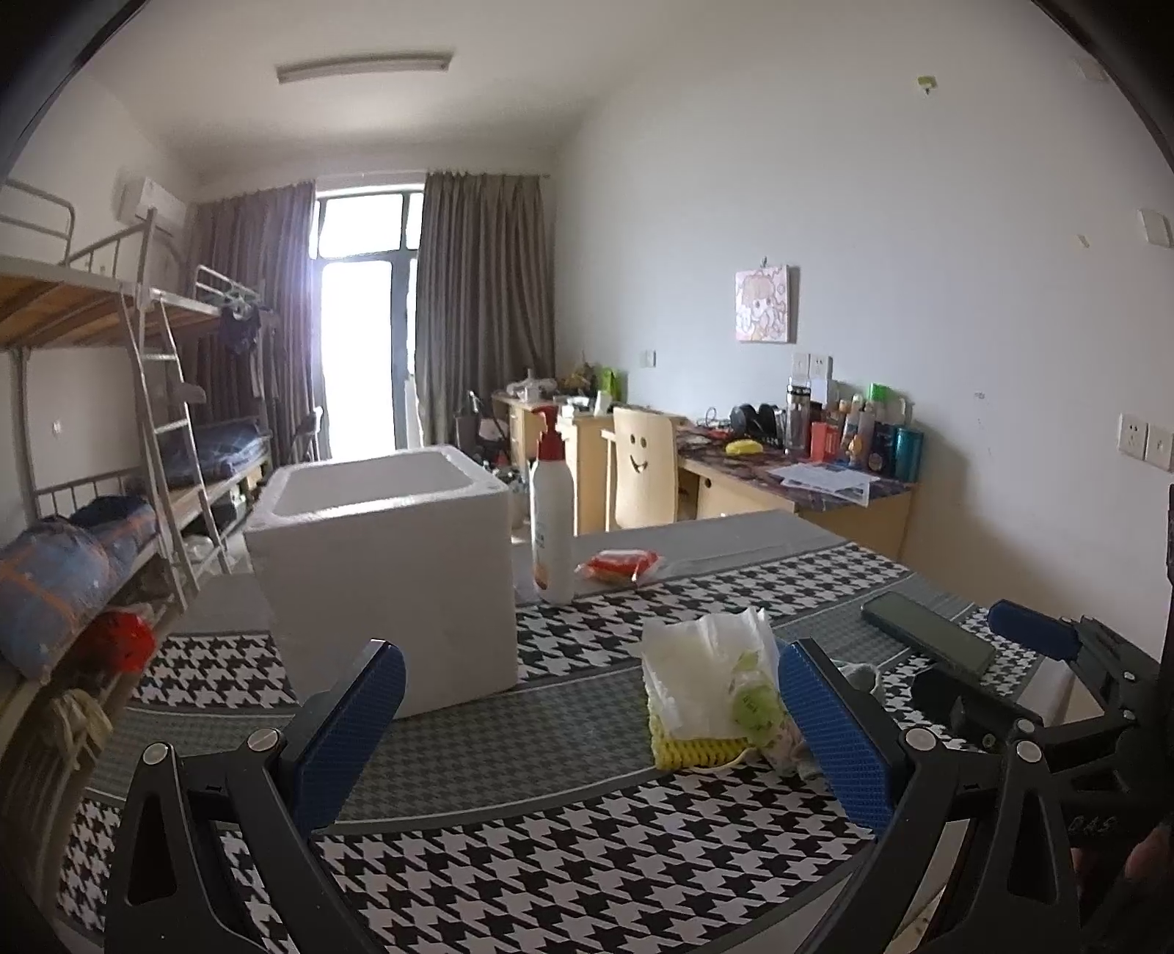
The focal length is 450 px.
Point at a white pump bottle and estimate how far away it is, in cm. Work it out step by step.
Pixel: (552, 522)
Endpoints: (552, 425), (552, 602)
Span in pixels = 602 - 425 = 177 px
Real span ≈ 17.6 cm
Distance = focal length * real span / span in pixels = 450 * 17.6 / 177 = 44.7 cm
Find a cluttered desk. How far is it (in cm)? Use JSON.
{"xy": [746, 469], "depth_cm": 106.5}
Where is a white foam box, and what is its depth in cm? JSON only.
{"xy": [382, 558], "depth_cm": 24.9}
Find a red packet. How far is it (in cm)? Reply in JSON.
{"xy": [621, 566], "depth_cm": 50.2}
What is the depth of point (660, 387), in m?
2.31
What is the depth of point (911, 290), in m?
0.95
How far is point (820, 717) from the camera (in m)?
0.08
